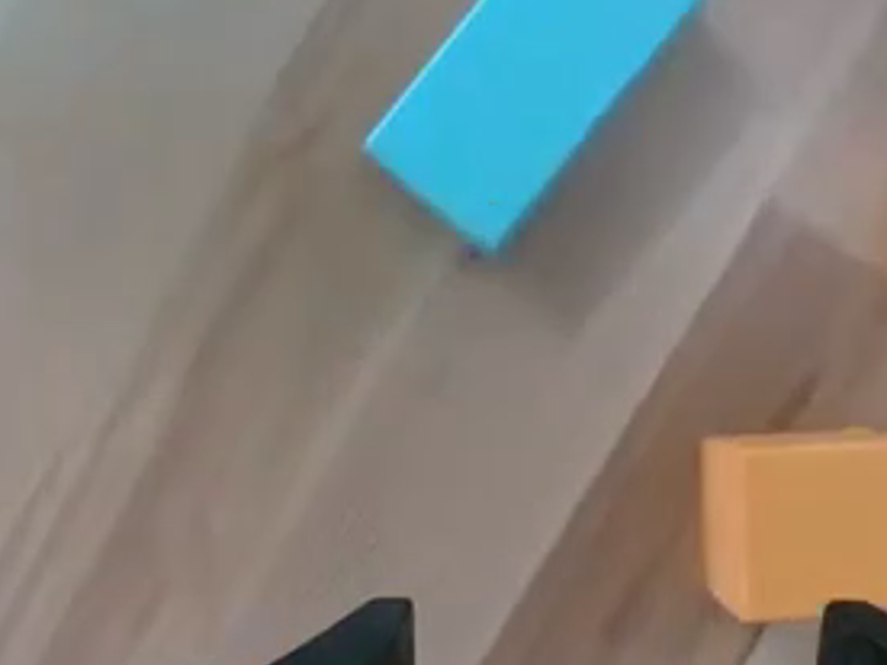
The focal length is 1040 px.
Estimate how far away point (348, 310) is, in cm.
19.3
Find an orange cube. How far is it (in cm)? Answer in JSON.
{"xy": [808, 493], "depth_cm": 17.0}
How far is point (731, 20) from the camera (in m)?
0.192
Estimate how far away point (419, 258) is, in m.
0.193
